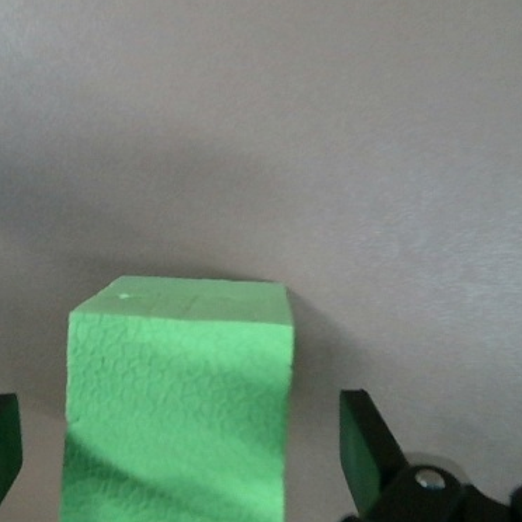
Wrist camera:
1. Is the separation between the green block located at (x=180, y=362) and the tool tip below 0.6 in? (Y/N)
N
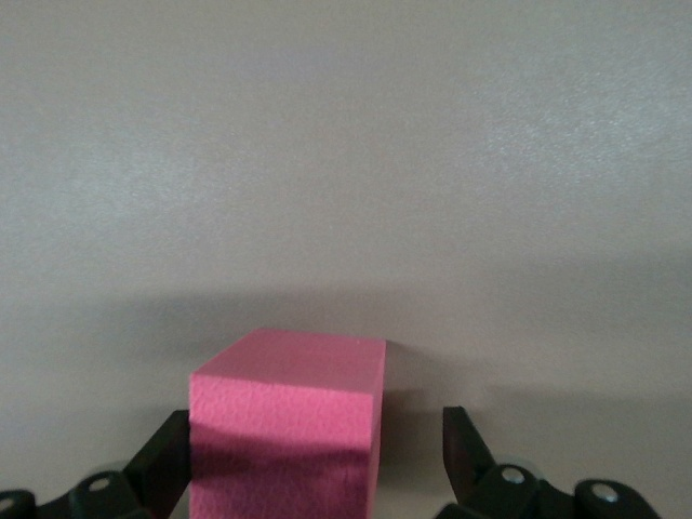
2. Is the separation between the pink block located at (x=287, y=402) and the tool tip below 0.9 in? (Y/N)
N
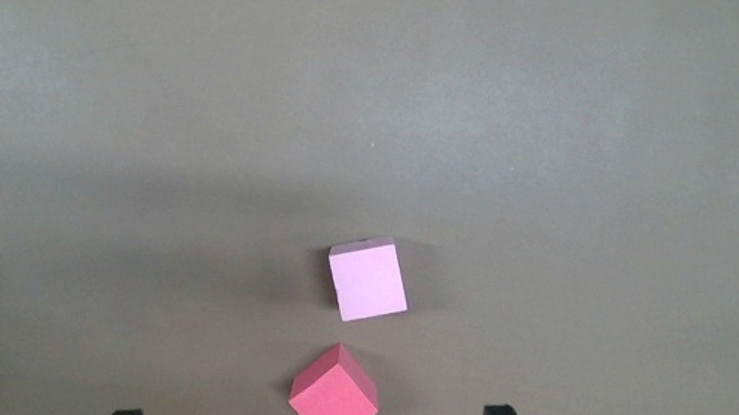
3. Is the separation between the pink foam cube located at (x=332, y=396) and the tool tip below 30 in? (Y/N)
Y
